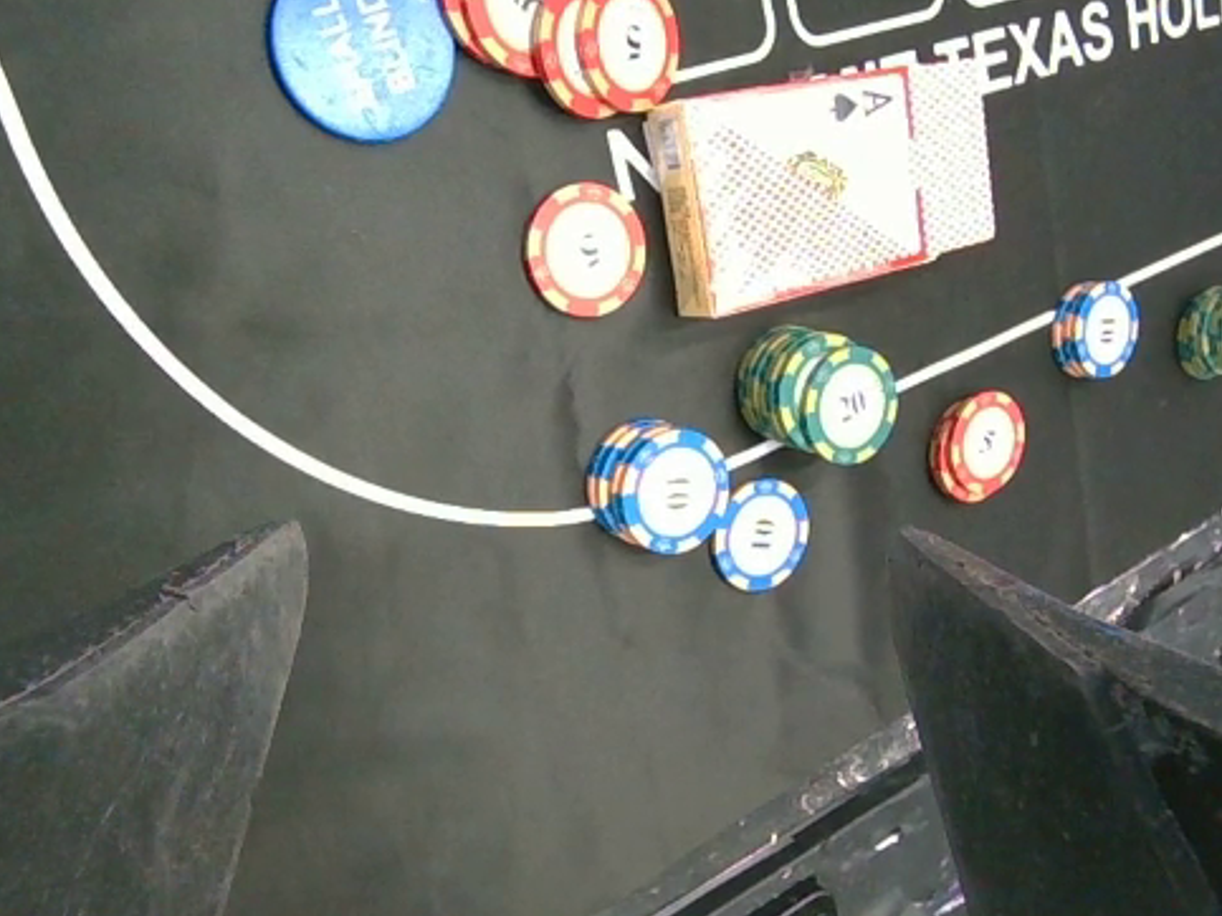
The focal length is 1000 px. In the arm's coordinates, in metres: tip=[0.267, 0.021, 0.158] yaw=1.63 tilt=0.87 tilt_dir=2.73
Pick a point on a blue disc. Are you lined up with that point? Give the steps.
Blue disc: at (363, 49)
Where the gripper would land if lowered straight down: (350, 439)
Error right in the image ≈ 0.004 m
Error up in the image ≈ 0.103 m
Image right, in the arm's axes = (cos(yaw), sin(yaw)) = (cos(1.63), sin(1.63)) = (-0.059, 0.998)
Image up, in the arm's axes = (-sin(yaw), cos(yaw)) = (-0.998, -0.059)
Move = error right × image right + error up × image up = 0.004 × (-0.059, 0.998) + 0.103 × (-0.998, -0.059) = (-0.103, -0.002) m
Goal = tip + move = (0.267, 0.021) + (-0.103, -0.002) = (0.164, 0.019) m
Length of the move = √((-0.103)² + (-0.002)²) = 0.103 m
Lined up (within 0.02 m)? 0.103 ≥ 0.02, so no
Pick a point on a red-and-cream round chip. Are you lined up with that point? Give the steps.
Red-and-cream round chip: at (588, 239)
Where the gripper would land if lowered straight down: (350, 439)
Error right in the image ≈ 0.071 m
Error up in the image ≈ 0.057 m
Image right, in the arm's axes = (cos(yaw), sin(yaw)) = (cos(1.63), sin(1.63)) = (-0.059, 0.998)
Image up, in the arm's axes = (-sin(yaw), cos(yaw)) = (-0.998, -0.059)
Move = error right × image right + error up × image up = 0.071 × (-0.059, 0.998) + 0.057 × (-0.998, -0.059) = (-0.061, 0.067) m
Goal = tip + move = (0.267, 0.021) + (-0.061, 0.067) = (0.206, 0.088) m
Length of the move = √((-0.061)² + 0.067²) = 0.091 m
Lined up (within 0.02 m)? 0.091 ≥ 0.02, so no
